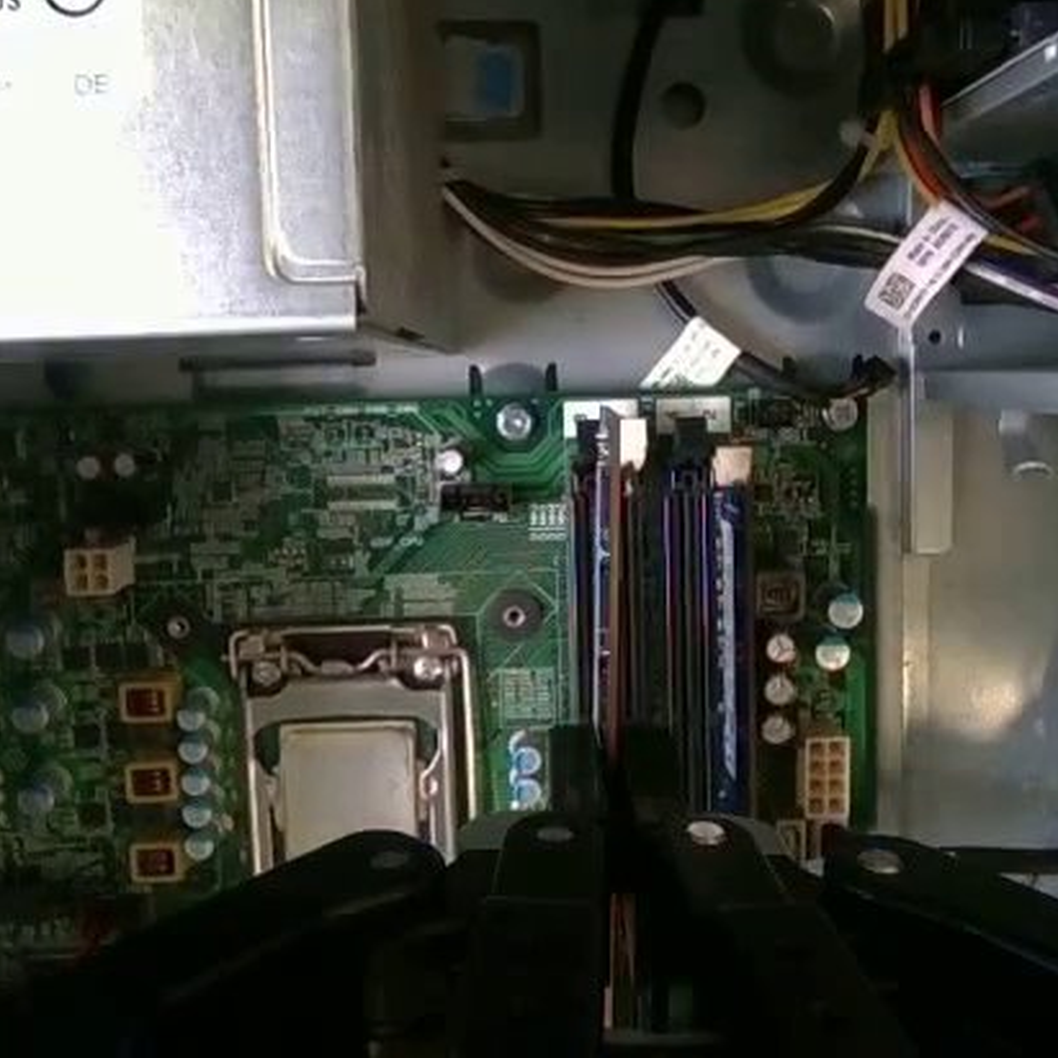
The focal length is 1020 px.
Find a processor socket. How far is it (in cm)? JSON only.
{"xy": [359, 711], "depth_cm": 22.6}
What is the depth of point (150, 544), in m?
0.225
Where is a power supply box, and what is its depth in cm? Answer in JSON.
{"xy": [55, 81], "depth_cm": 7.9}
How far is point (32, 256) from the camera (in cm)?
8.1
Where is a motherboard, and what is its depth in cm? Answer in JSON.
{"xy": [101, 660], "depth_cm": 22.7}
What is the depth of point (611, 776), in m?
0.144
